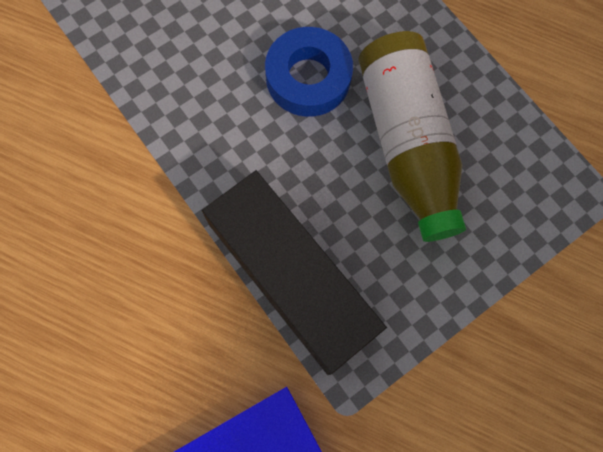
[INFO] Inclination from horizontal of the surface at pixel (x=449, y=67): 0°
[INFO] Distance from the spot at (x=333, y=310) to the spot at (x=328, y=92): 16.6 centimetres
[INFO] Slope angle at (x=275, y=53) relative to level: 0°
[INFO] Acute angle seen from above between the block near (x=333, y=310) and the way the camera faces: 43°
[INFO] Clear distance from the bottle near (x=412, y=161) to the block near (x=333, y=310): 6.1 centimetres
